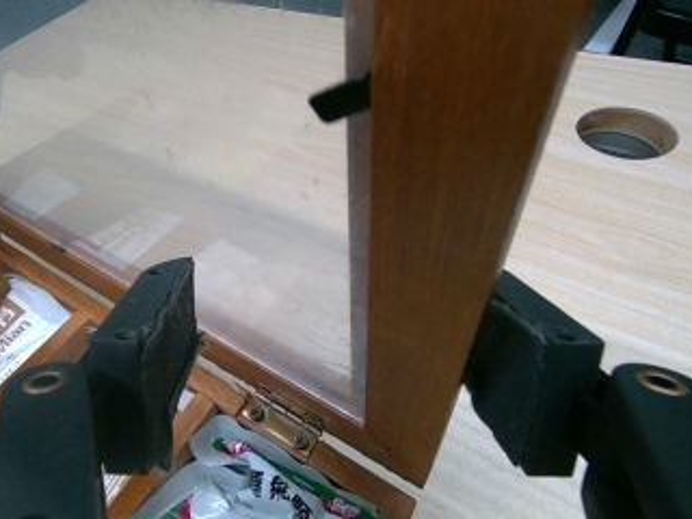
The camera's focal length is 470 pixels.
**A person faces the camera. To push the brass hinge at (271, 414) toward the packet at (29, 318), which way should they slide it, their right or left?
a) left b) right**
b)

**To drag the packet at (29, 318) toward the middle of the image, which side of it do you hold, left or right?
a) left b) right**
b)

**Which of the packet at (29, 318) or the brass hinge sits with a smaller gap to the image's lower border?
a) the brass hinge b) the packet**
a)

